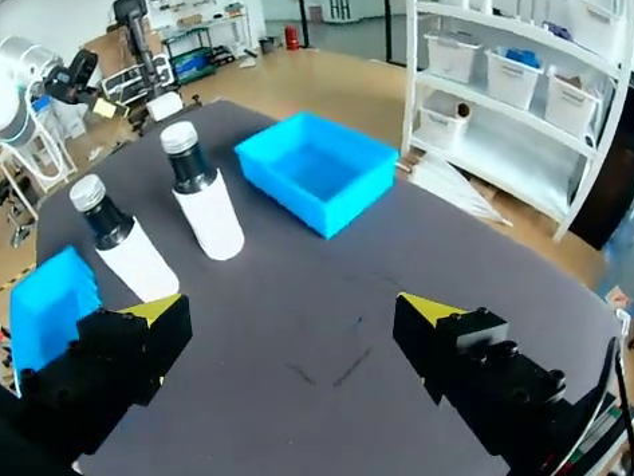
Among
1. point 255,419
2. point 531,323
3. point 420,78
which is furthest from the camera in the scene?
point 420,78

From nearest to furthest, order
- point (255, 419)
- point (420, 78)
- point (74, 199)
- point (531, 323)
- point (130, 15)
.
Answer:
point (74, 199), point (255, 419), point (531, 323), point (420, 78), point (130, 15)

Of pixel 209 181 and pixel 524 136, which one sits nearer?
pixel 209 181

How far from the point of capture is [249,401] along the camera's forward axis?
0.271 m

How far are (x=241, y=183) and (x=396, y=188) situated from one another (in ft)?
0.918

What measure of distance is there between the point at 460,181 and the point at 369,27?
2915 millimetres

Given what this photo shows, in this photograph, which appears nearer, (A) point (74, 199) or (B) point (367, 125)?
(A) point (74, 199)

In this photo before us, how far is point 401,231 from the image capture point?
408 mm

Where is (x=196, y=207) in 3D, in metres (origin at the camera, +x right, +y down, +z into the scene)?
(-0.142, -0.034, 0.312)

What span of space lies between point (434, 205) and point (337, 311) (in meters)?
0.235

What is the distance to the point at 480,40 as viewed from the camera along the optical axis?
3.556 feet

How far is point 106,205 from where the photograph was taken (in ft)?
0.748

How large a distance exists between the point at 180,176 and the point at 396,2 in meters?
3.627

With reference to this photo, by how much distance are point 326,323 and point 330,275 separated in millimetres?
69

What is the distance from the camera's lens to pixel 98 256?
402mm

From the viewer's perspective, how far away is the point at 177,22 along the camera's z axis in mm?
2951

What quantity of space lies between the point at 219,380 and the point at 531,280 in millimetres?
436

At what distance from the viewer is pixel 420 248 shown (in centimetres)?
38.6

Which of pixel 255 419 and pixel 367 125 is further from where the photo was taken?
pixel 367 125

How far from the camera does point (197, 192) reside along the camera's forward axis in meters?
0.298

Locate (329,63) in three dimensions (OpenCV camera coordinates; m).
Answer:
(0.177, -2.233, 3.164)

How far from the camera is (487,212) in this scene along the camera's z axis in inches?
51.78

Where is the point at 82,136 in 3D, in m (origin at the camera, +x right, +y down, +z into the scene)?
(-3.107, -1.228, 2.611)
